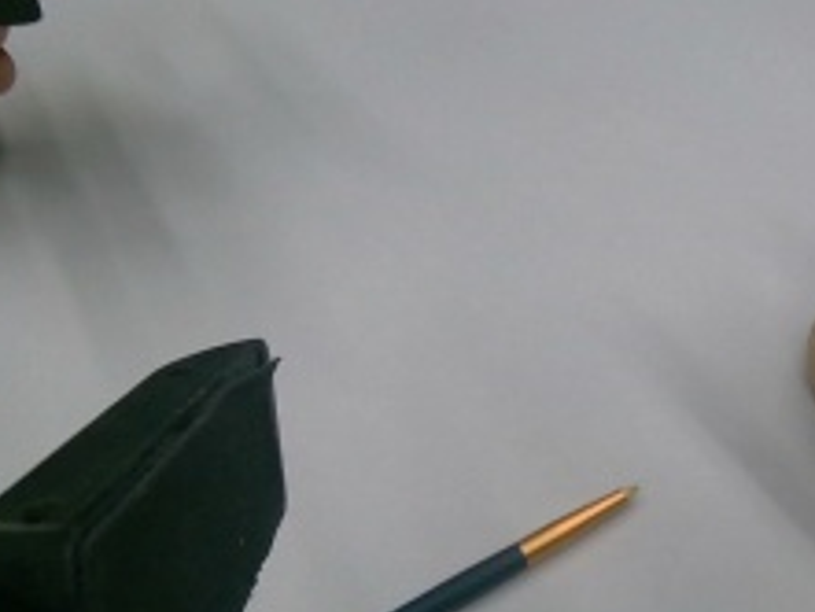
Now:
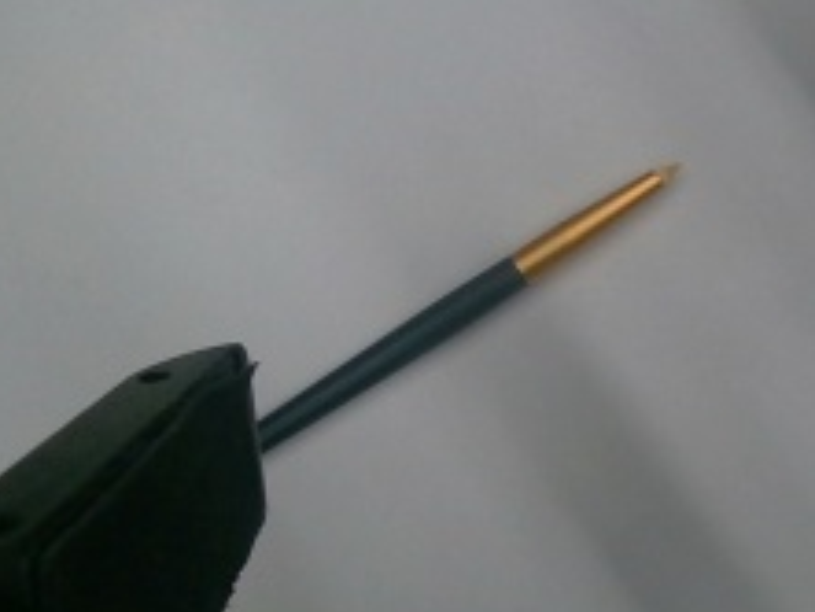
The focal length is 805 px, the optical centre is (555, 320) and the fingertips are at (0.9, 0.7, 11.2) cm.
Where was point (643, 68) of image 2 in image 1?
[609, 429]
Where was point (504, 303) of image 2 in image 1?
[506, 583]
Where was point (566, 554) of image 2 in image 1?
out of view
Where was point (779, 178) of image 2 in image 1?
[711, 500]
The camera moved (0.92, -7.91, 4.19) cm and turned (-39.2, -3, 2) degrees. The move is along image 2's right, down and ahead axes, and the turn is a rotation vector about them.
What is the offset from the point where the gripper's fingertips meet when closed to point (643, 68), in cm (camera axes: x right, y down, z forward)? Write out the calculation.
In image 1: (609, 429)
Lens distortion: small
Corrected for the turn = (609, 429) rotated by (39.2, 3, -2) degrees = (659, -178)
Parallax in y = -178 - 68 = -246 px
Pixels from centre = -178 - 320 = -498 px
Depth = (focal length * move down - pixels from centre * move ahead) / parallax = (805 * (-7.91) - (-498) * 4.19) / (-246) = (-6367.55 - (-2086.62)) / (-246) = -4280.93 / (-246) = 17.4 cm
Right of the camera = (x - centre x) * depth / focal length = (643 - 555) * 17.4 / 805 = 1.9 cm
Down from the camera = (y - centre y) * depth / focal length = (68 - 320) * 17.4 / 805 = -5.4 cm
From the fingertips = (right, down, depth) - fingertips = (1.9, -5.4, 17.4) - (0.9, 0.7, 11.2) = (1.0, -6.1, 6.2) cm
Between the fingers? no
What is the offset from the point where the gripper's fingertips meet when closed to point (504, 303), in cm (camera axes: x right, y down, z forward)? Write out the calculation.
In image 1: (506, 583)
Lens distortion: small
Corrected for the turn = (506, 583) rotated by (39.2, 3, -2) degrees = (549, 10)
Parallax in y = 10 - 303 = -293 px
Pixels from centre = 10 - 320 = -310 px
Depth = (focal length * move down - pixels from centre * move ahead) / parallax = (805 * (-7.91) - (-310) * 4.19) / (-293) = (-6367.55 - (-1298.9)) / (-293) = -5068.65 / (-293) = 17.3 cm
Right of the camera = (x - centre x) * depth / focal length = (504 - 555) * 17.3 / 805 = -1.1 cm
Down from the camera = (y - centre y) * depth / focal length = (303 - 320) * 17.3 / 805 = -0.4 cm
From the fingertips = (right, down, depth) - fingertips = (-1.1, -0.4, 17.3) - (0.9, 0.7, 11.2) = (-2.0, -1.1, 6.1) cm
Between the fingers? no
